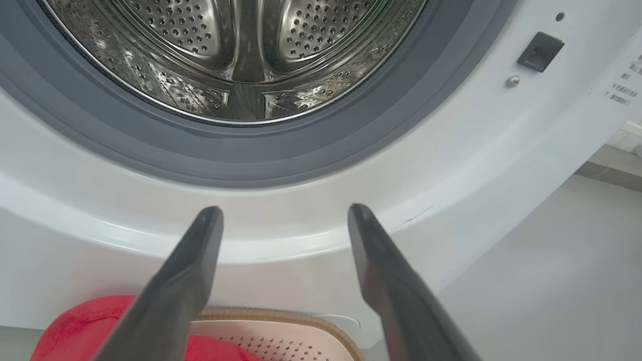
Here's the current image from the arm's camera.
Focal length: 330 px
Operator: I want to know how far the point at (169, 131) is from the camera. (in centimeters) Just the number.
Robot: 25.1
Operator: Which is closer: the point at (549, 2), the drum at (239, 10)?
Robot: point at (549, 2)
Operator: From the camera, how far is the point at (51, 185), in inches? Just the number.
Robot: 8.8
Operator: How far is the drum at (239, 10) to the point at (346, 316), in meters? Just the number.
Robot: 0.448
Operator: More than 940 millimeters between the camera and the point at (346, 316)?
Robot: No.
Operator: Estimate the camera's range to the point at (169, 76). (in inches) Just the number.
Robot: 19.1
